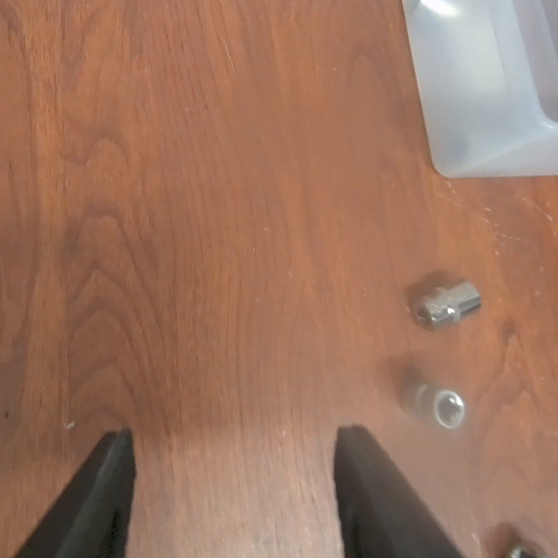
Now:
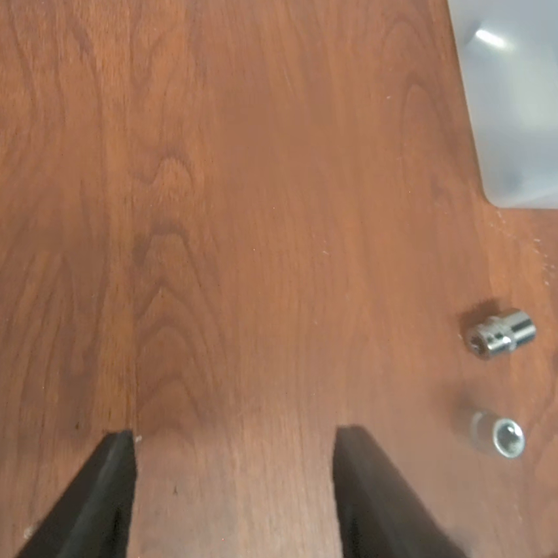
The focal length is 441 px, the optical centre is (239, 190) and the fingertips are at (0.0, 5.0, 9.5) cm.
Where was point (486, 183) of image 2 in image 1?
[434, 153]
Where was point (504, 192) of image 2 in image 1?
[451, 161]
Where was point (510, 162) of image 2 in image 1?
[457, 130]
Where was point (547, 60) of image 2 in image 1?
[485, 24]
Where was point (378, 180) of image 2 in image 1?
[323, 153]
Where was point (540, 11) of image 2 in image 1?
out of view
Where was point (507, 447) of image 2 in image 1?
[448, 418]
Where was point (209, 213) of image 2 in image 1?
[145, 193]
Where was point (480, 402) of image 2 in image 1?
[427, 374]
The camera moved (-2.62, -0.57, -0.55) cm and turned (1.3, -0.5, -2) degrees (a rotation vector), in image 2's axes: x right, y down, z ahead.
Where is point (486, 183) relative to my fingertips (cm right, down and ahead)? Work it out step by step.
In image 1: (434, 153)
Lens distortion: small
Corrected for the turn = (434, 153) rotated by (-1.3, 0.5, 2) degrees = (439, 170)
Parallax in x = 439 - 486 = -47 px
Pixels from centre = 439 - 239 = 200 px
Depth = (focal length × move right - pixels from centre × move ahead) / parallax = (441 × (-2.62) - 200 × (-0.55)) / (-47) = (-1155.42 - (-110)) / (-47) = -1045.42 / (-47) = 22.2 cm
Right of the camera = (x - centre x) × depth / focal length = (486 - 239) × 22.2 / 441 = 12.4 cm
Down from the camera = (y - centre y) × depth / focal length = (183 - 190) × 22.2 / 441 = -0.4 cm
From the fingertips = (right, down, depth) - fingertips = (12.4, -0.4, 22.2) - (0.0, 5.0, 9.5) = (12.4, -5.4, 12.7) cm
Between the fingers? no
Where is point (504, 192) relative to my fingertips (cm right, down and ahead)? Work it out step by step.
In image 1: (451, 161)
Lens distortion: small
Corrected for the turn = (451, 161) rotated by (-1.3, 0.5, 2) degrees = (456, 178)
Parallax in x = 456 - 504 = -48 px
Pixels from centre = 456 - 239 = 217 px
Depth = (focal length × move right - pixels from centre × move ahead) / parallax = (441 × (-2.62) - 217 × (-0.55)) / (-48) = (-1155.42 - (-119.35)) / (-48) = -1036.07 / (-48) = 21.6 cm
Right of the camera = (x - centre x) × depth / focal length = (504 - 239) × 21.6 / 441 = 13.0 cm
Down from the camera = (y - centre y) × depth / focal length = (192 - 190) × 21.6 / 441 = 0.1 cm
From the fingertips = (right, down, depth) - fingertips = (13.0, 0.1, 21.6) - (0.0, 5.0, 9.5) = (13.0, -4.9, 12.1) cm
Between the fingers? no
